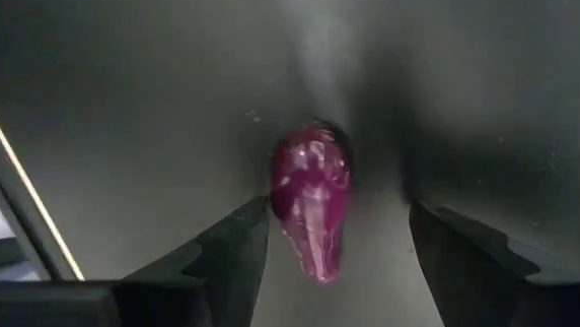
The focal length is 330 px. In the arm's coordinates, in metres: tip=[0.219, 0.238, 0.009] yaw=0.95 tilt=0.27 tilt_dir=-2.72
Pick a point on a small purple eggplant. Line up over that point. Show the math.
Small purple eggplant: at (310, 200)
Where the gripper would land: (347, 212)
Error right in the image ≈ -0.010 m
Error up in the image ≈ 0.007 m
Image right, in the arm's axes = (cos(yaw), sin(yaw)) = (cos(0.95), sin(0.95)) = (0.582, 0.813)
Image up, in the arm's axes = (-sin(yaw), cos(yaw)) = (-0.813, 0.582)
Move = error right × image right + error up × image up = -0.010 × (0.582, 0.813) + 0.007 × (-0.813, 0.582) = (-0.012, -0.004) m
New position = tip + move = (0.219, 0.238) + (-0.012, -0.004) = (0.207, 0.234) m
Distance to move = √((-0.012)² + (-0.004)²) = 0.013 m
Already lined up (within 0.02 m)? 0.013 < 0.02, so yes
